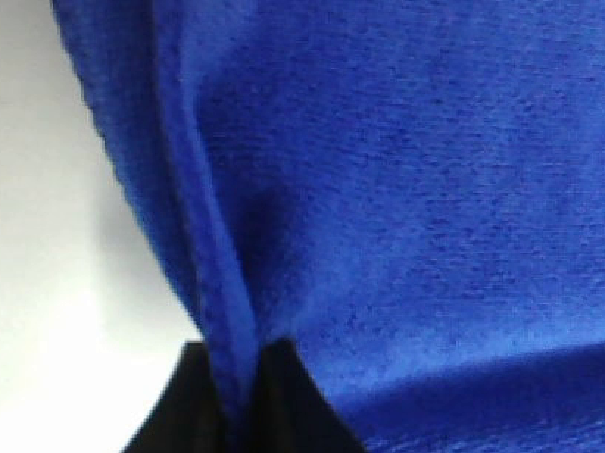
How far is the point at (31, 415) to the blue towel seen at (429, 177)? Round it. Don't guess: give missing if it isn't shown. 0.10 m
depth of the point at (270, 84)
Round it. 0.12 m
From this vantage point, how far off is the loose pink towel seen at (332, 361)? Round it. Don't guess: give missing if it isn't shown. missing
